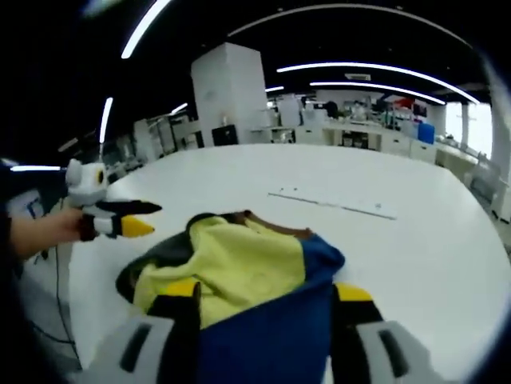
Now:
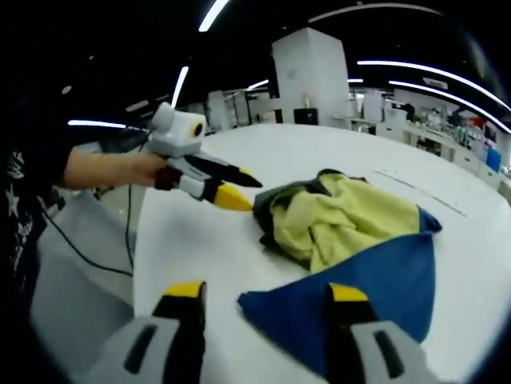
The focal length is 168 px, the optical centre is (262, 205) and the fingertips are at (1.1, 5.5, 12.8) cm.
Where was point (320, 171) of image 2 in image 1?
[191, 219]
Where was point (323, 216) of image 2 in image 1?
[164, 292]
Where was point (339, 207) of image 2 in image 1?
[187, 275]
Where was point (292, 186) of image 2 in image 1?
[146, 256]
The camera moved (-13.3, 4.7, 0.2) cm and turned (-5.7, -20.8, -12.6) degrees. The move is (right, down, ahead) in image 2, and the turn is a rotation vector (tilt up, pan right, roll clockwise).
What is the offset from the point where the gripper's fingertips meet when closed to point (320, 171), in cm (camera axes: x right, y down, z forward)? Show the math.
In image 1: (191, 219)
Lens distortion: too large to triangulate
Estimated depth ≈ 31.4 cm
Right of the camera ≈ 11.5 cm
Down from the camera ≈ -6.8 cm
Offset = (right, down, depth) − fingertips = (11.5, -6.8, 31.4) − (1.1, 5.5, 12.8) = (10.4, -12.3, 18.6) cm
Between the fingers? no
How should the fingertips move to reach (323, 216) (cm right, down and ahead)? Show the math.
In image 1: (164, 292)
Lens distortion: too large to triangulate
Estimated depth ≈ 18.5 cm
Right of the camera ≈ 7.1 cm
Down from the camera ≈ 1.2 cm
Offset = (right, down, depth) − fingertips = (7.1, 1.2, 18.5) − (1.1, 5.5, 12.8) = (6.0, -4.3, 5.7) cm
Between the fingers? no
